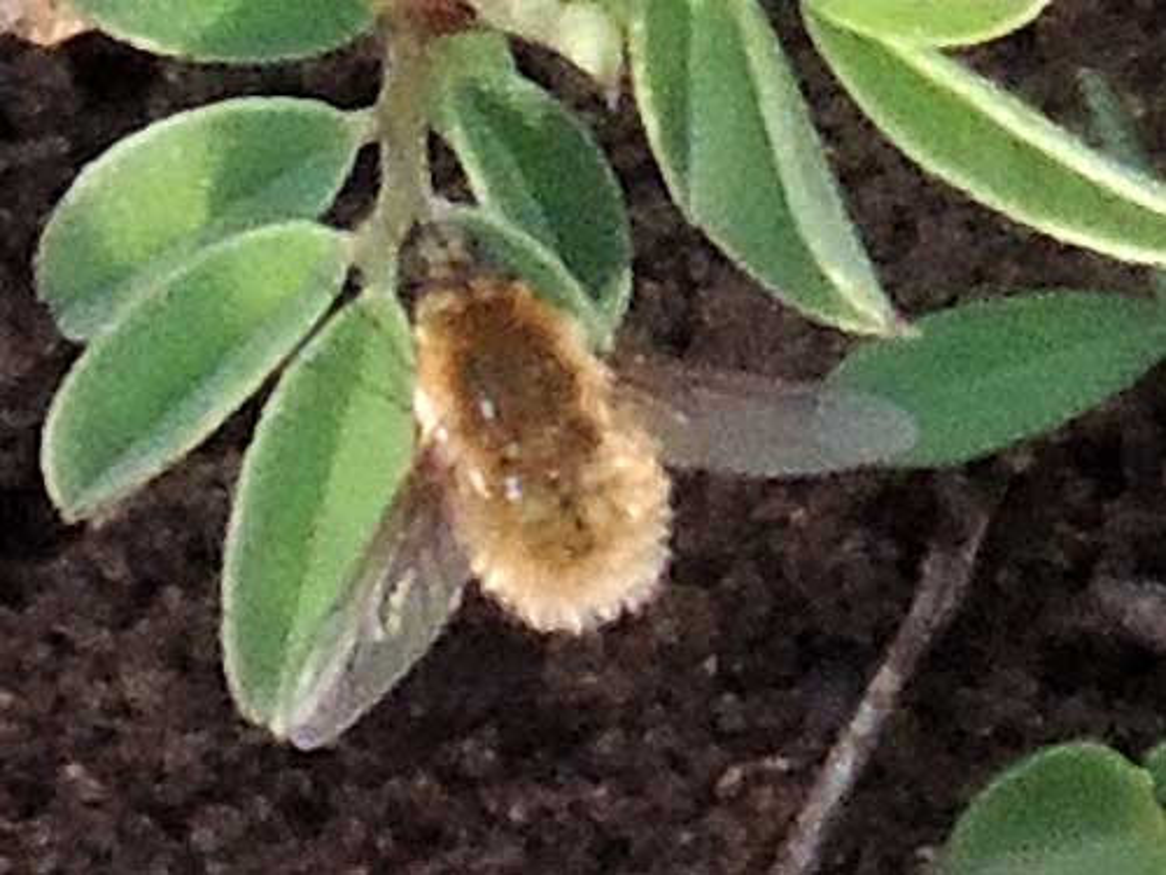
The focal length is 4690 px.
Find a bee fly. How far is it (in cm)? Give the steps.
Pixel: (551, 484)
Endpoints: (281, 726), (868, 395)
Span in the image = sqrt((868 - 281)**2 + (726 - 395)**2) = 674 px
Real span ~ 1.9 cm
Depth = focal length * real span / span in the image = 4690 * 1.9 / 674 = 13.2 cm
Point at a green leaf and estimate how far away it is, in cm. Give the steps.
Pixel: (315, 500)
Endpoints: (241, 710), (381, 299)
Span in the image = sqrt((381 - 241)**2 + (710 - 299)**2) = 434 px
Real span ~ 1.2 cm
Depth = focal length * real span / span in the image = 4690 * 1.2 / 434 = 13.0 cm
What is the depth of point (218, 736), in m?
0.15
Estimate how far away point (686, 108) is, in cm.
12.7
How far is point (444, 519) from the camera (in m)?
0.13
